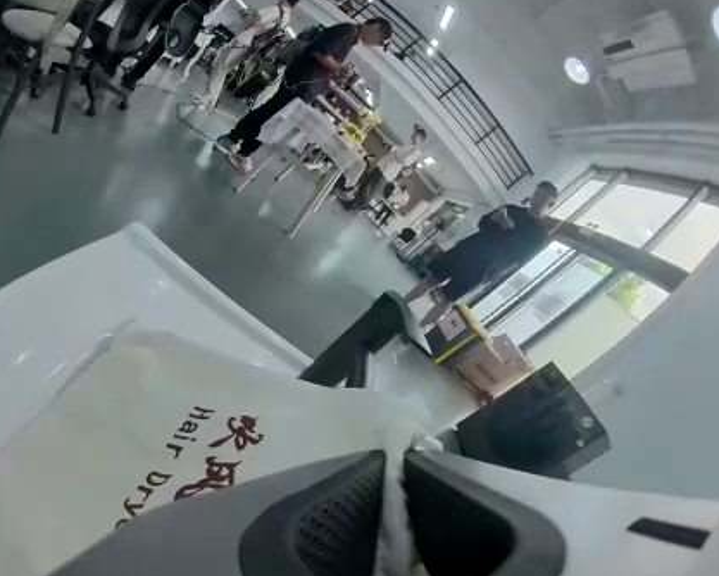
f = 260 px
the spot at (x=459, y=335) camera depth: 2.09 m
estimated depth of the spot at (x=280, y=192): 2.42 m
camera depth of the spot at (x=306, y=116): 1.46 m
